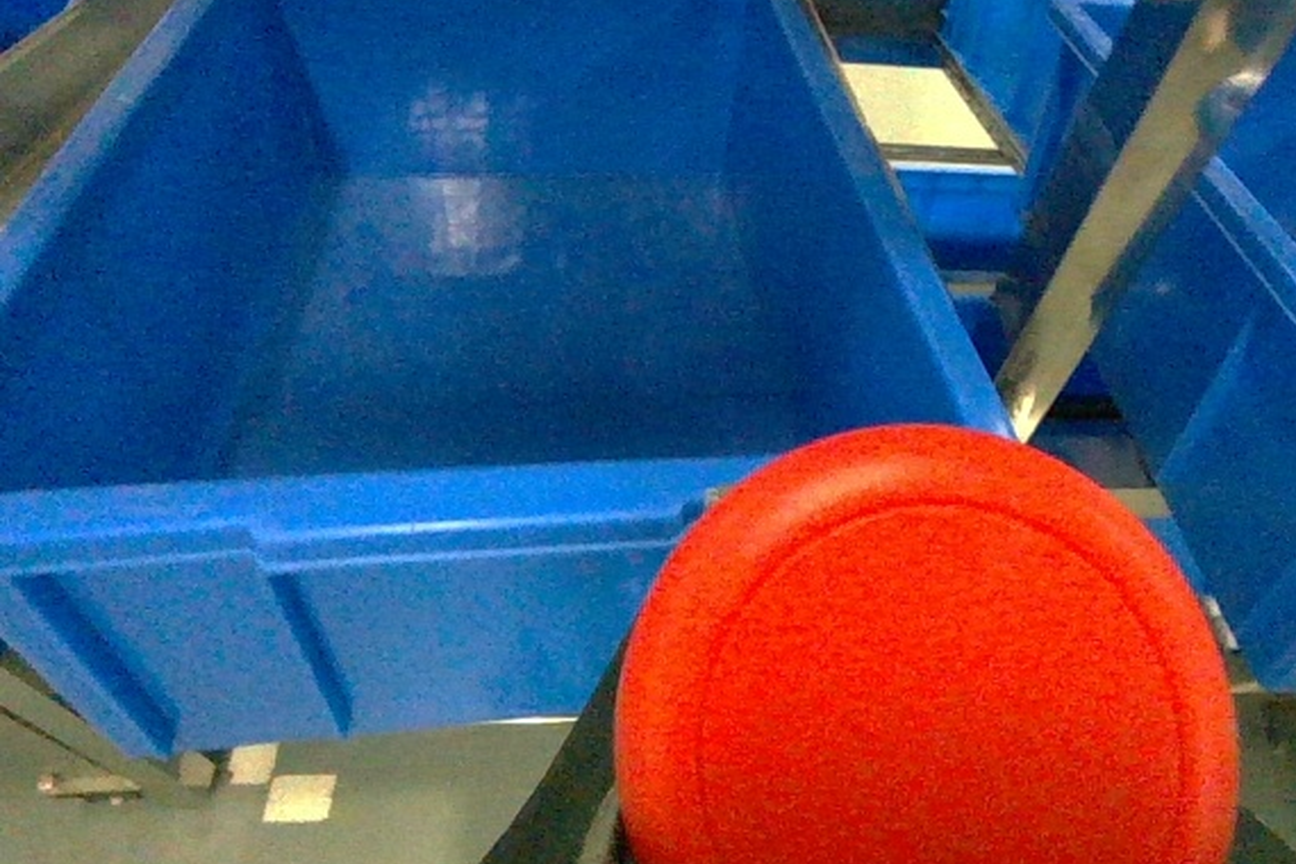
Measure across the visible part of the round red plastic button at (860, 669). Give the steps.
Real span ≈ 4.2 cm
Edge pixels: (621, 669), (1224, 669)
Apparent span = 1224 - 621 = 603 px
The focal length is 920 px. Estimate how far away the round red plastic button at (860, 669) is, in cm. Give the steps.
Depth = focal length × real span / apparent span = 920 × 4.2 / 603 = 6.4 cm
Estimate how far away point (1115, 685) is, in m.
0.061
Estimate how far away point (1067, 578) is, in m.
0.062
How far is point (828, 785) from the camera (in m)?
0.061
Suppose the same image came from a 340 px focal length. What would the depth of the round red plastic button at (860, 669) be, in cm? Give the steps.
Depth = focal length × real span / apparent span = 340 × 4.2 / 603 = 2.4 cm
